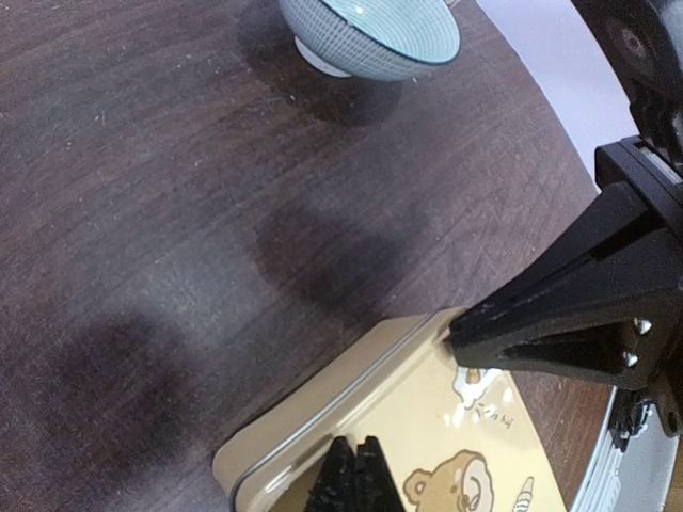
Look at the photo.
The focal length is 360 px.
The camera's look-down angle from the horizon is 57 degrees.
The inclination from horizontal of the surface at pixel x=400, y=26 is 48 degrees.
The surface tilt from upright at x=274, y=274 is 90 degrees.
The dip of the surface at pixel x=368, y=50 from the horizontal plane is 81 degrees.
